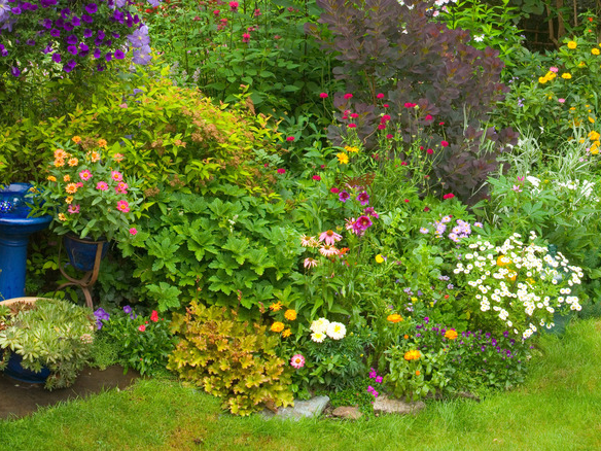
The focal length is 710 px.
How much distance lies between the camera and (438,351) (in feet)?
12.5

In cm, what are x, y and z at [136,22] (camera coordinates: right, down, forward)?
(-88, -110, 386)

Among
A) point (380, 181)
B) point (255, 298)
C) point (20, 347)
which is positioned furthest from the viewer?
point (380, 181)

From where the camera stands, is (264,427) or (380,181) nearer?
(264,427)

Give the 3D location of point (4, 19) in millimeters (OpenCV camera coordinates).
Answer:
(-1449, -1012, 3537)

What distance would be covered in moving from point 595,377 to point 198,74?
360 cm

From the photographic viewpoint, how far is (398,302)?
13.1 feet

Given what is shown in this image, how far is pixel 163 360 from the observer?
372 cm

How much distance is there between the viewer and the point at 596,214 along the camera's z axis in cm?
508

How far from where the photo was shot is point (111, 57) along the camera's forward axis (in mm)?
3933

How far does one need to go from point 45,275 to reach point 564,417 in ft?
9.89

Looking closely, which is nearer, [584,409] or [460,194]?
[584,409]

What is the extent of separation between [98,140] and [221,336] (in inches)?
48.4

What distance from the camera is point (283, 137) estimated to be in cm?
548

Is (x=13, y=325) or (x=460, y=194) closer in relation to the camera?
(x=13, y=325)

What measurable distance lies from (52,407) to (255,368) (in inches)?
37.3

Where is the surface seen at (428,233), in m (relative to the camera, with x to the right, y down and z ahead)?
(0.80, 0.05, 4.41)

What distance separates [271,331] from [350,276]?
520 millimetres

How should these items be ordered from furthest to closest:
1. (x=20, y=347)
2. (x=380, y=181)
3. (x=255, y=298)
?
(x=380, y=181), (x=255, y=298), (x=20, y=347)

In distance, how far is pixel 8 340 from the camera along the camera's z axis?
3.24m

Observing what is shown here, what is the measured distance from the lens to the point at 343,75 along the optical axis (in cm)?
514

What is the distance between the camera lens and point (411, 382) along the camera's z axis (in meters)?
3.59

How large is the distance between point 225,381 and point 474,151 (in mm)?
2465
